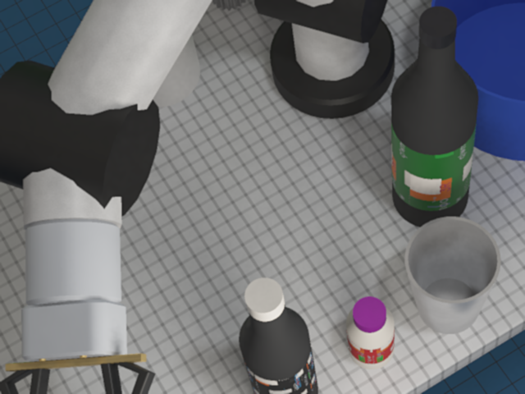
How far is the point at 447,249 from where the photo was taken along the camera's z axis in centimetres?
120.7

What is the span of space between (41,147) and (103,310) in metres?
0.131

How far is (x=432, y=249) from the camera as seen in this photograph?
3.940 feet

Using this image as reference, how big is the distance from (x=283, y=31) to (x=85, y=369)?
40.6cm

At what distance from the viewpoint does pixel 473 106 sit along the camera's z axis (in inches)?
44.06

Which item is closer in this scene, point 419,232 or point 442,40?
point 442,40

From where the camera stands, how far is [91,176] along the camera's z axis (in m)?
0.968

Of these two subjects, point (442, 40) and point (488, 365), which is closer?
point (442, 40)

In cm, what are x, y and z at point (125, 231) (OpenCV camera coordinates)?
(-13.9, 3.5, 131.1)

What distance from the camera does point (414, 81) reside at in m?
1.094

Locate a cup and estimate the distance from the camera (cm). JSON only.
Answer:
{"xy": [451, 272], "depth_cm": 124.1}

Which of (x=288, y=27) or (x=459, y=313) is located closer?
(x=459, y=313)

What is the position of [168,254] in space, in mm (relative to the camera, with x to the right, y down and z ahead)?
(-94, 58, 1295)

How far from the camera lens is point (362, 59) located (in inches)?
52.06

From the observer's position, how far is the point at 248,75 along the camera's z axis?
1.383m

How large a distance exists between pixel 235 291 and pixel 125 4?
0.408 m

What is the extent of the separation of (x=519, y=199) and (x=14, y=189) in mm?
516

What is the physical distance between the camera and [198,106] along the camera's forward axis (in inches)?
53.98
